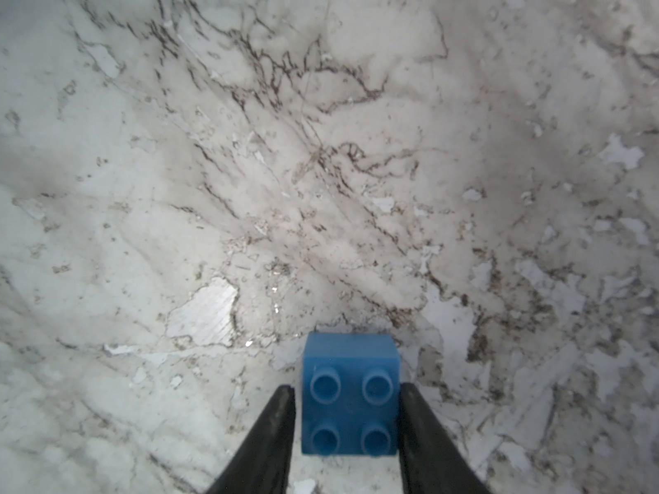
So how far away from us is the marble table seen at (325, 171) in this picture? I need it in metres. Tell me briefly.

0.104m.

Say whether the small blue square lego brick seen at (350, 363) is located less than 0.2m from the camera that shot this. Write 1 for yes and 0 for no.

1

Pixel (442, 154) is how far from the camera? I need it in metres. Tell me briefly.

Its depth is about 0.103m.

Depth to pixel (36, 415), please. I need it in metres. Tell me briefly.

Pixel (36, 415) sits about 0.113m away.

